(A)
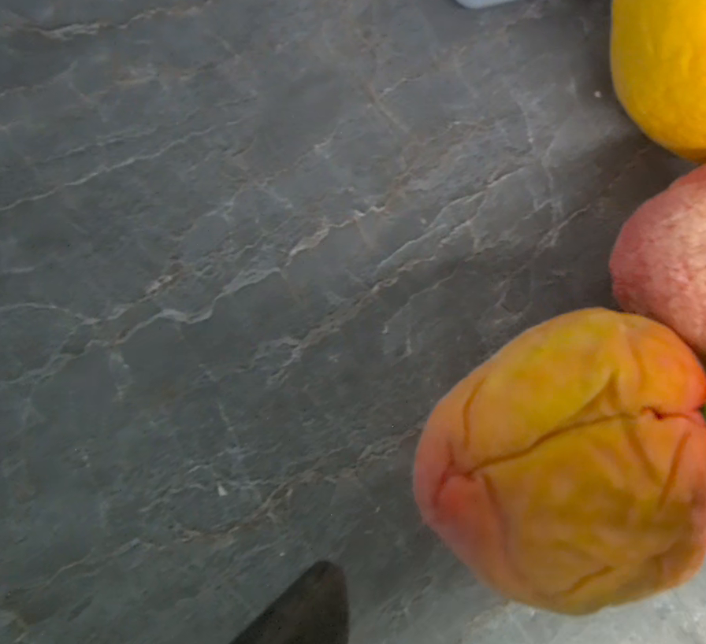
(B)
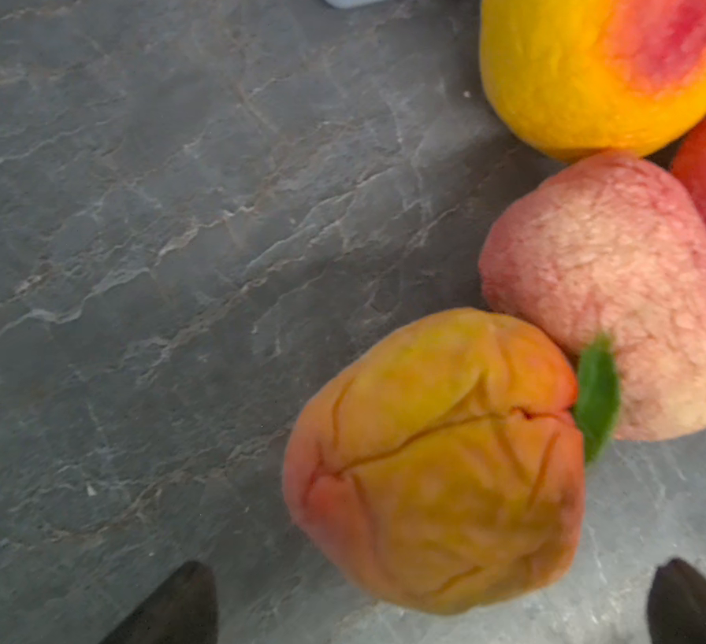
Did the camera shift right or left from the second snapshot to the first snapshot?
left
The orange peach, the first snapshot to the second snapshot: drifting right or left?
left
